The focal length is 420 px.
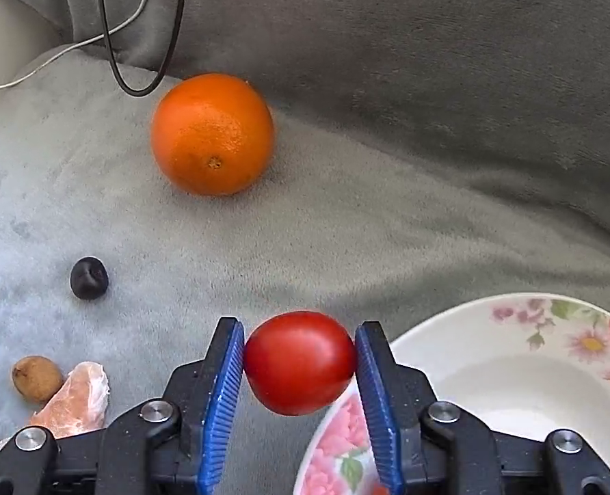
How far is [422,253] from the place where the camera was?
0.201 m

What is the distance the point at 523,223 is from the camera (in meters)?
0.202

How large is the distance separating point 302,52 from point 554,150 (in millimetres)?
146

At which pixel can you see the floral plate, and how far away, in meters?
[531,333], 0.159 meters

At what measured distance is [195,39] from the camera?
255 mm

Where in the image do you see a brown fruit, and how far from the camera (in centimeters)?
(37, 377), 18.4 centimeters

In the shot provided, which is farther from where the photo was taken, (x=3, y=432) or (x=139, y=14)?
(x=139, y=14)

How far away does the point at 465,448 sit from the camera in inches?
2.70

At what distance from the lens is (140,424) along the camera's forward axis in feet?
0.242

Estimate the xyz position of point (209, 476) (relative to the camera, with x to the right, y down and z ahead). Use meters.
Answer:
(-0.018, 0.044, 0.070)

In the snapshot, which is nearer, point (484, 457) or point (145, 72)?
point (484, 457)

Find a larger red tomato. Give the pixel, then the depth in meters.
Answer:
(299,362), 0.116 meters

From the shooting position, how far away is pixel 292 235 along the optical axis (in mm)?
217

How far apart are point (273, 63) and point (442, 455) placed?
233 millimetres

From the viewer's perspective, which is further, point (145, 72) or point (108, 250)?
point (145, 72)

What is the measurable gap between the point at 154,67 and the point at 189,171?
155 mm

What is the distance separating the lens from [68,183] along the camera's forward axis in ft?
0.824

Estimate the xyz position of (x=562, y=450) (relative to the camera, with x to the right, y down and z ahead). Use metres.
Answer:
(0.051, 0.041, 0.065)

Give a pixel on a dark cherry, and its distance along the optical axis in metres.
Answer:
(87,278), 0.207 metres

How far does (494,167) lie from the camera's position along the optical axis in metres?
0.219

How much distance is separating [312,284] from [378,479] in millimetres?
97
